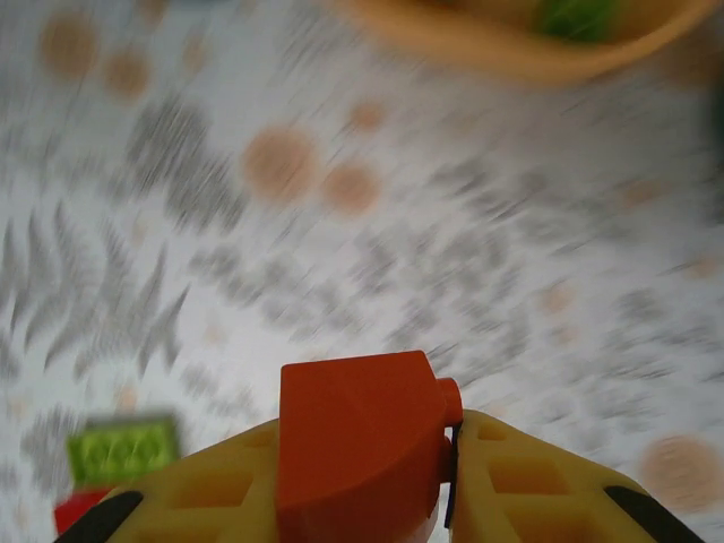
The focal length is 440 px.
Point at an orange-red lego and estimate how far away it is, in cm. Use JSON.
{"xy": [363, 421], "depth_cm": 8.0}
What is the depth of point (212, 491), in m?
0.071
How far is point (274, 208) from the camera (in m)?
0.242
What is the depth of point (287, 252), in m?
0.242
